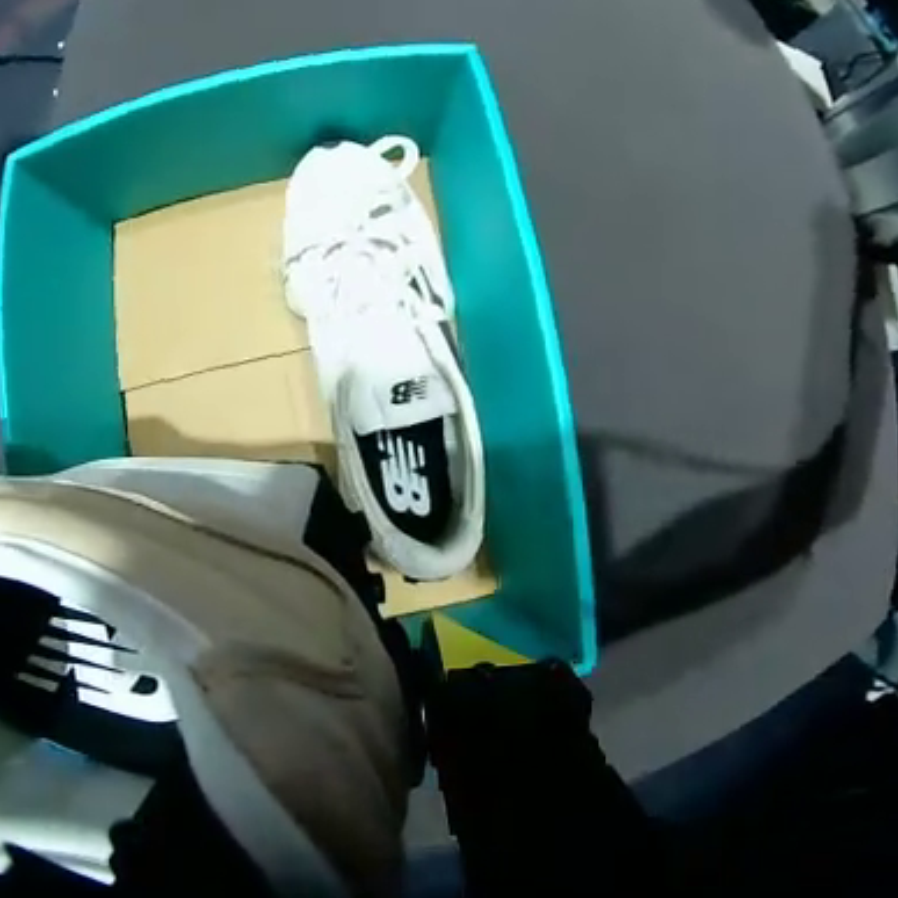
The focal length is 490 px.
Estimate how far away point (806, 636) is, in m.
0.42
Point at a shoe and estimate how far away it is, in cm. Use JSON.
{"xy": [365, 272], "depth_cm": 26.5}
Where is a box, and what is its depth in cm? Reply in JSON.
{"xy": [226, 133], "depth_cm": 26.2}
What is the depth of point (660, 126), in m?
0.38
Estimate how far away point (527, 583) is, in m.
0.30
